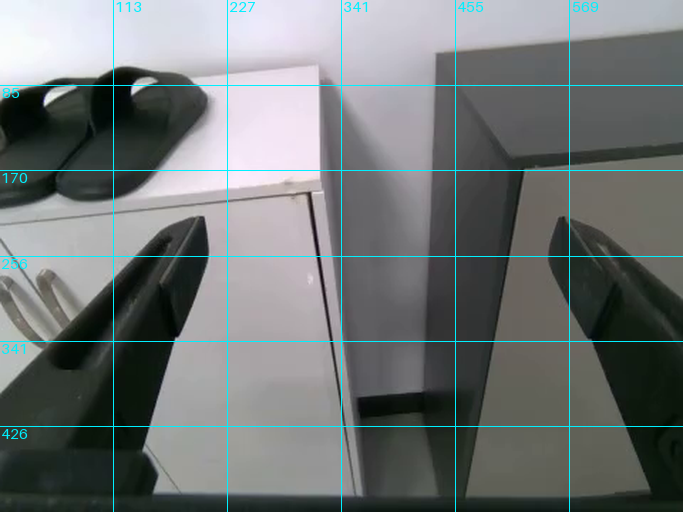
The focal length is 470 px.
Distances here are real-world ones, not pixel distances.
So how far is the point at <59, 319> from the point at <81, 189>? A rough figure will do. 19 centimetres
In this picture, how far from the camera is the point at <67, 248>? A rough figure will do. 46 centimetres
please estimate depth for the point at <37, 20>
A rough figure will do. 61 centimetres
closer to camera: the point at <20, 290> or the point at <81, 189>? the point at <81, 189>
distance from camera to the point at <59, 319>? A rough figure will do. 52 centimetres
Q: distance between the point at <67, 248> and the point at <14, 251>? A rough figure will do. 5 centimetres
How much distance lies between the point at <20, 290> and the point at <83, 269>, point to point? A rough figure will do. 8 centimetres
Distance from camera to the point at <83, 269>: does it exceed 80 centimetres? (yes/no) no
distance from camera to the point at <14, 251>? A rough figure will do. 46 centimetres
